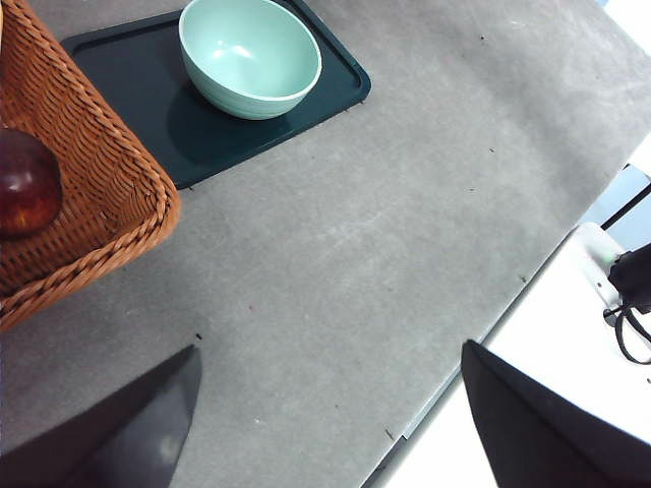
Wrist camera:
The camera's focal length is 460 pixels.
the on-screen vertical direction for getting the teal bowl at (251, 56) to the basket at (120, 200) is down
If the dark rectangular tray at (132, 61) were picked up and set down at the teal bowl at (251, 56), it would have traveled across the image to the right.
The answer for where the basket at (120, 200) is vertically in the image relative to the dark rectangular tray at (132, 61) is down.
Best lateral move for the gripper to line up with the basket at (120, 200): left.
